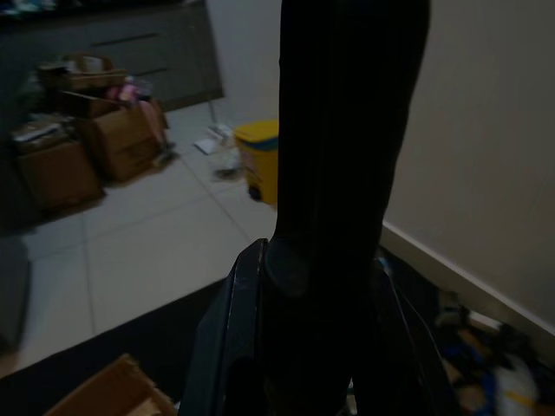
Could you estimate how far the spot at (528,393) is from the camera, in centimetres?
55.0 cm.
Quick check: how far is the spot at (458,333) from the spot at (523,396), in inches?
Roughly 6.4 in in a straight line.
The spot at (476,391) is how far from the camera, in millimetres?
Close to 595 mm.
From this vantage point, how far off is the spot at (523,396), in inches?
Looks like 21.5 in.
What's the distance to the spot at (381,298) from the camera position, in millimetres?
It's about 77 mm away.
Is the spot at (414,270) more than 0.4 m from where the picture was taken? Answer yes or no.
yes
